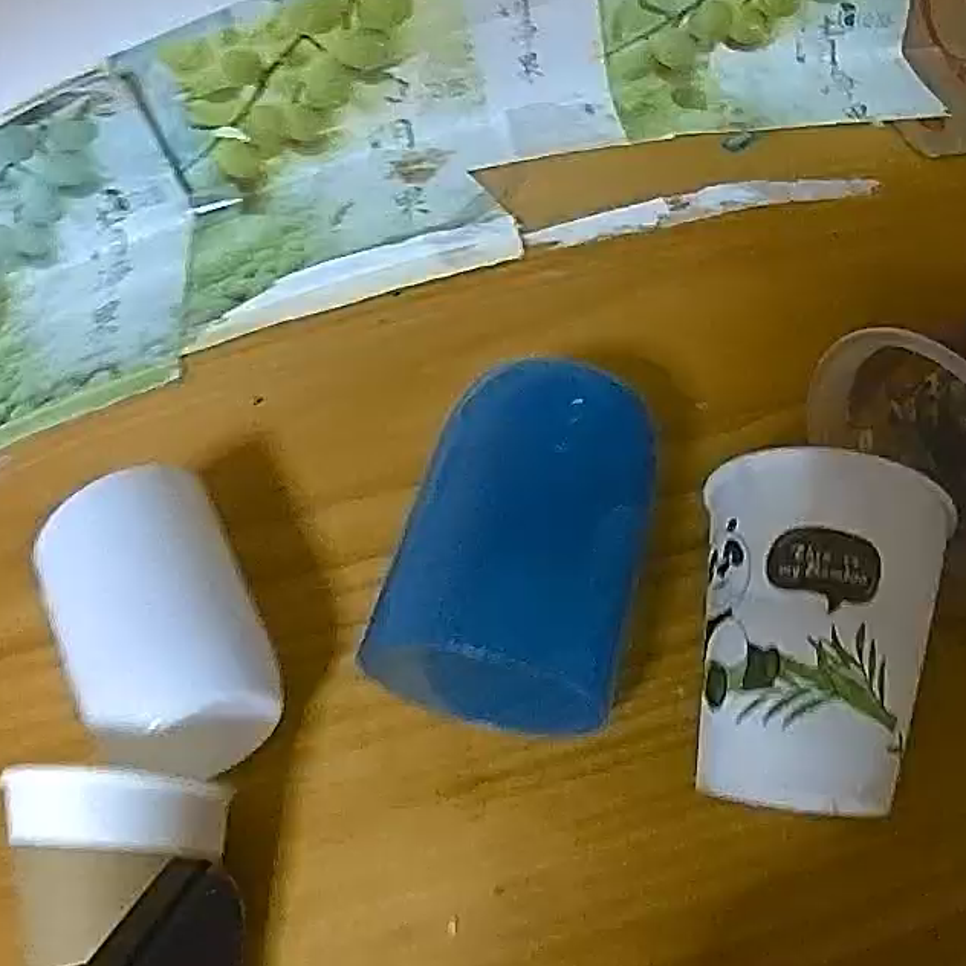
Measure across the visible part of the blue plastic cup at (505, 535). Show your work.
Physical span ≈ 6.9 cm
Edges: (411, 504), (643, 582)
Span in pixels = √((643 − 411)² + (582 − 504)²) = 245 px
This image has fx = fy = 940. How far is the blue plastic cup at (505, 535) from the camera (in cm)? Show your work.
Depth = focal length × physical span ÷ span in pixels = 940 × 6.9 ÷ 245 = 26.5 cm
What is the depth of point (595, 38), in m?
0.38
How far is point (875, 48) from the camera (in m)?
0.41
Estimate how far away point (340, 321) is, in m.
0.36
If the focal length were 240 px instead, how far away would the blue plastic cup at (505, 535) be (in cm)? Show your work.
Depth = focal length × physical span ÷ span in pixels = 240 × 6.9 ÷ 245 = 6.8 cm
